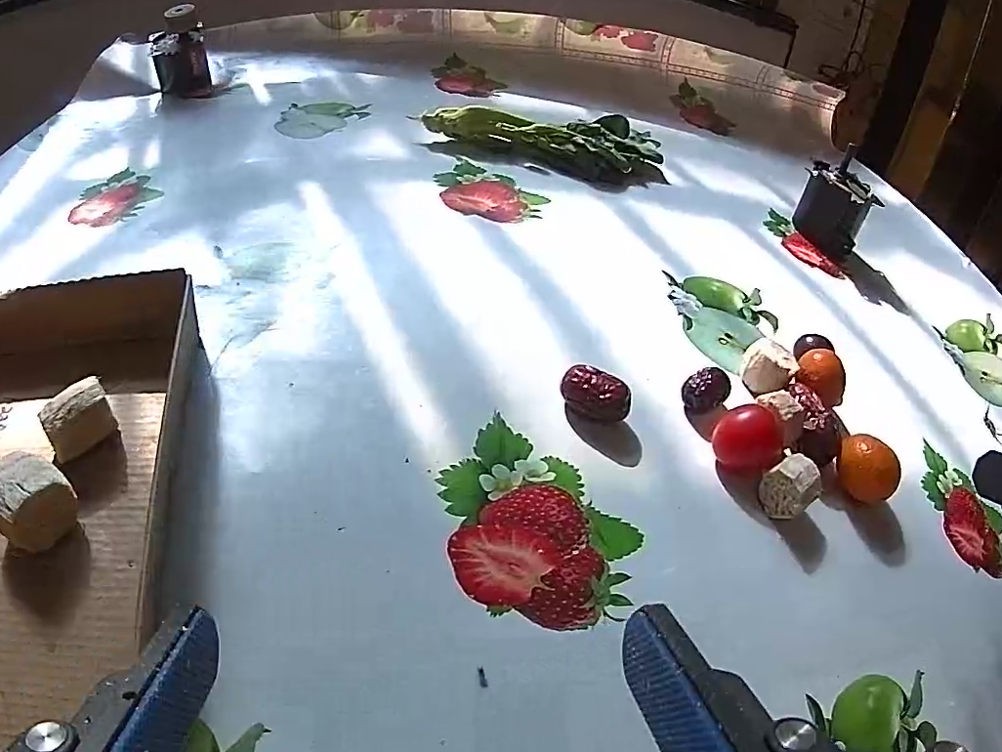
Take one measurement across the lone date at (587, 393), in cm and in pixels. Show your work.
Real size ≈ 3.2 cm
Edges: (560, 384), (630, 407)
Apparent size = √((630 - 560)² + (407 - 384)²) = 74 px
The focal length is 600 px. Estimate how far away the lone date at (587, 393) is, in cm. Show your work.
Distance = focal length × real size / apparent size = 600 × 3.2 / 74 = 25.9 cm
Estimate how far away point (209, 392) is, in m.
0.256
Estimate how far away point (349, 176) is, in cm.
38.7
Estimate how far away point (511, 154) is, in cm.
42.8
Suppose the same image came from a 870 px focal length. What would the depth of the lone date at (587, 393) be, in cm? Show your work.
Distance = focal length × real size / apparent size = 870 × 3.2 / 74 = 37.6 cm
